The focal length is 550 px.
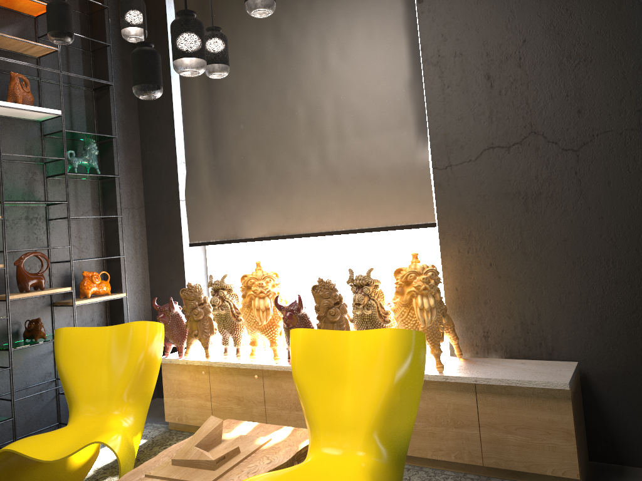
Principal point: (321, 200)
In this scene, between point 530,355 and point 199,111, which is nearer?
point 530,355

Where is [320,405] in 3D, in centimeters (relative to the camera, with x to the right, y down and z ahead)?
(0, 91, 246)

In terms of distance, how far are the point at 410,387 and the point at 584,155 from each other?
1.58 m

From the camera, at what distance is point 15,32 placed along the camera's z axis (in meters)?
4.29

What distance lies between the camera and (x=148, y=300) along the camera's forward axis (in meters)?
4.91

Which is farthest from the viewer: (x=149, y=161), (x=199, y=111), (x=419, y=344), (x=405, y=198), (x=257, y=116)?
(x=149, y=161)

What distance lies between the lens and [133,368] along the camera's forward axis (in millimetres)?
3239

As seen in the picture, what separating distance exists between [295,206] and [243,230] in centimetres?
53

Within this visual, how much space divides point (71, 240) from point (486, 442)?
10.5ft

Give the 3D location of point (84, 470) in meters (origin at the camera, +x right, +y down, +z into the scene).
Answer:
(-1.37, 1.56, 3.20)

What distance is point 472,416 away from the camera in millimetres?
2864

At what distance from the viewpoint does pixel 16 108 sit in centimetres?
395

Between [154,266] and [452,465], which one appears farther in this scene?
[154,266]

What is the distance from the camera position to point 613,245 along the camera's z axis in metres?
2.89

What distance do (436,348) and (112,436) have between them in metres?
1.70

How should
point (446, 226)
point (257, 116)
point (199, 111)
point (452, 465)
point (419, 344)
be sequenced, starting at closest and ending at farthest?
point (419, 344)
point (452, 465)
point (446, 226)
point (257, 116)
point (199, 111)

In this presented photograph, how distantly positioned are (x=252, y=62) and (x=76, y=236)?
6.66 feet

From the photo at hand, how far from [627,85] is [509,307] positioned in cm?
134

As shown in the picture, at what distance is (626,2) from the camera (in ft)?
7.43

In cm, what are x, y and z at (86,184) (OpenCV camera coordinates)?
(-199, -13, 469)

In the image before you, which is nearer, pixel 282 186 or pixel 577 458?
pixel 577 458

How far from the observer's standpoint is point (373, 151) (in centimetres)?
383

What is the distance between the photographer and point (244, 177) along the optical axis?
14.3 ft
